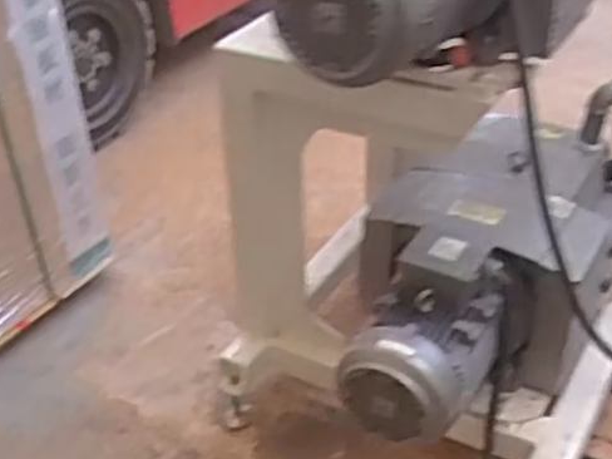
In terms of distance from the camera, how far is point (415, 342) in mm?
1513

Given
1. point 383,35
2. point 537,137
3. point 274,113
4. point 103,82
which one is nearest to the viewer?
point 383,35

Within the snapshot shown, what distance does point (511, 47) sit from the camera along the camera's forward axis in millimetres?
1425

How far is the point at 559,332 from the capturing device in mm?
1709

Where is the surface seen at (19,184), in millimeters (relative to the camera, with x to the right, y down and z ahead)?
(-665, -103, 2061)

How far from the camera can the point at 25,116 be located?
2004 mm

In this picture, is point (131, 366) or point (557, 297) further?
point (131, 366)

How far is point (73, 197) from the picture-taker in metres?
2.194

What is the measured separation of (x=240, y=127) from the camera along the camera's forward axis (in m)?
1.630

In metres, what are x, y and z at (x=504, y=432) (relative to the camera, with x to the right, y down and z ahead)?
(0.380, 0.387, 1.709)

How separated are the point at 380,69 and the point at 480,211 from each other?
1.824 feet

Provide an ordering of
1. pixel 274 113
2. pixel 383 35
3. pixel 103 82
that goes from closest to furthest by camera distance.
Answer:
pixel 383 35 → pixel 274 113 → pixel 103 82

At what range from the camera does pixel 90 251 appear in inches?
93.60

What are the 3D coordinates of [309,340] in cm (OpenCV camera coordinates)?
(0.7, 23.8, 190.9)

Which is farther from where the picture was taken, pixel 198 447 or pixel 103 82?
pixel 103 82

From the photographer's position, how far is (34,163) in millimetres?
2071

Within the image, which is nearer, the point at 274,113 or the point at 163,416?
the point at 274,113

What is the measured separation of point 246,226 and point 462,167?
46.7 cm

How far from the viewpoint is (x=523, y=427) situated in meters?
1.687

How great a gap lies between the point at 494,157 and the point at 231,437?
0.833 m

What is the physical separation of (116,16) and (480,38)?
1636mm

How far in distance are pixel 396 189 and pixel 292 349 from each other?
427 millimetres

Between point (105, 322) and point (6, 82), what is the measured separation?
2.169 ft
